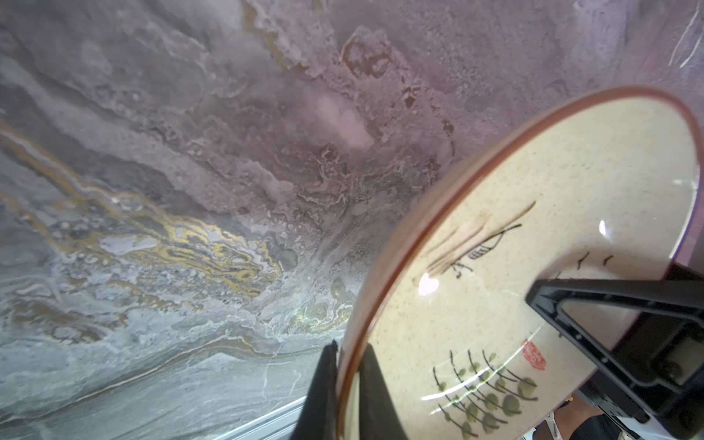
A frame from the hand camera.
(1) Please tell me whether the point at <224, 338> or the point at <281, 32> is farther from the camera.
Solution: the point at <224, 338>
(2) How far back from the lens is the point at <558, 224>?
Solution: 118 mm
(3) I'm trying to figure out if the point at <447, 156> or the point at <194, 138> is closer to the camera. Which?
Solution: the point at <194, 138>
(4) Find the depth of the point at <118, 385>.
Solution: 124 mm
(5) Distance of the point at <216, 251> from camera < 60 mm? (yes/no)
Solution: no
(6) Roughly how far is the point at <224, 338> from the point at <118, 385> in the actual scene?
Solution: 50 mm
